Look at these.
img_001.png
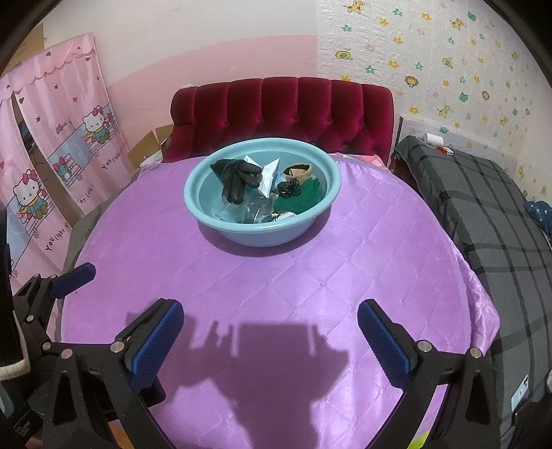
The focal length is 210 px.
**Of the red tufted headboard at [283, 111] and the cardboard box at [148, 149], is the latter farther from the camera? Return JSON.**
{"answer": true}

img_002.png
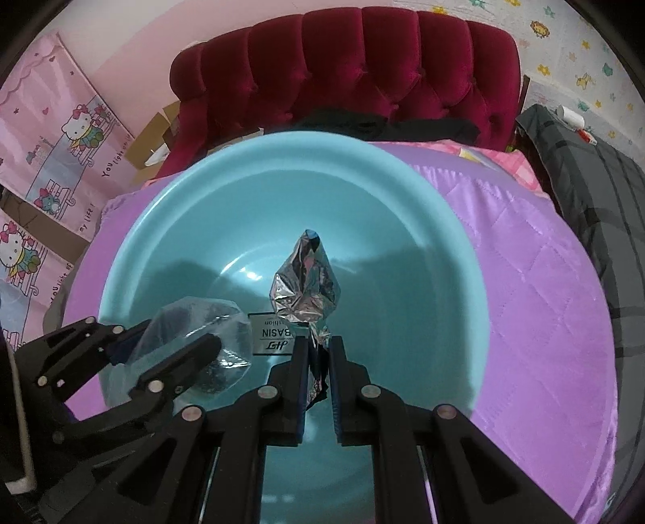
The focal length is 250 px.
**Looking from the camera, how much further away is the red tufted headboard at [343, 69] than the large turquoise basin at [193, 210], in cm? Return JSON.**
{"answer_cm": 36}

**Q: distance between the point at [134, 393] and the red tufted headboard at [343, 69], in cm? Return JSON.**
{"answer_cm": 85}

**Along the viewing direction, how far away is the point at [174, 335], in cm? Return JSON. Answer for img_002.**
{"answer_cm": 12}

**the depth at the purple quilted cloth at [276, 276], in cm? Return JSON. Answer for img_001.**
{"answer_cm": 33}

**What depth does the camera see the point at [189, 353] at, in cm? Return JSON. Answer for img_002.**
{"answer_cm": 11}

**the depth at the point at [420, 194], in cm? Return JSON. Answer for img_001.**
{"answer_cm": 93}

